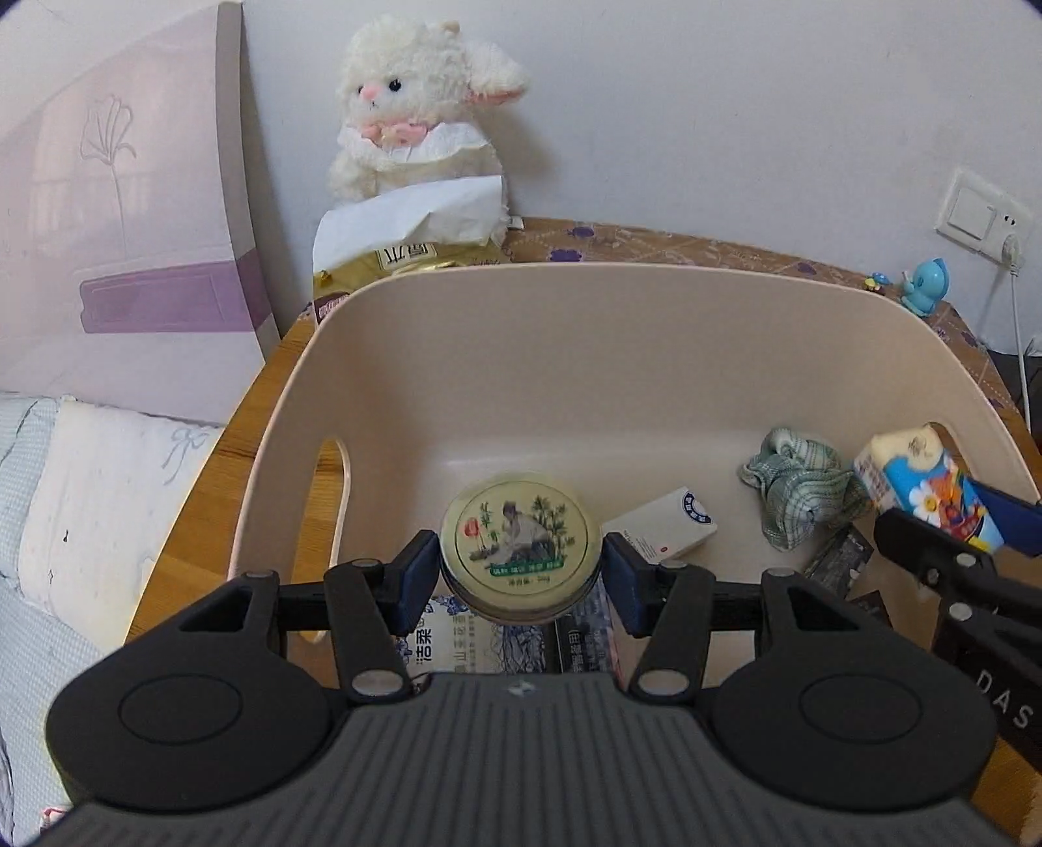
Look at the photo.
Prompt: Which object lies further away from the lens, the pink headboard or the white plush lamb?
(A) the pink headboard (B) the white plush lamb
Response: (A)

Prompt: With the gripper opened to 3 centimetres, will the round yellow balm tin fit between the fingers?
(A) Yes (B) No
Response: (B)

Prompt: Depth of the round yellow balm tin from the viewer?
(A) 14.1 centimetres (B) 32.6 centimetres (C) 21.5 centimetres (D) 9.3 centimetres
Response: (A)

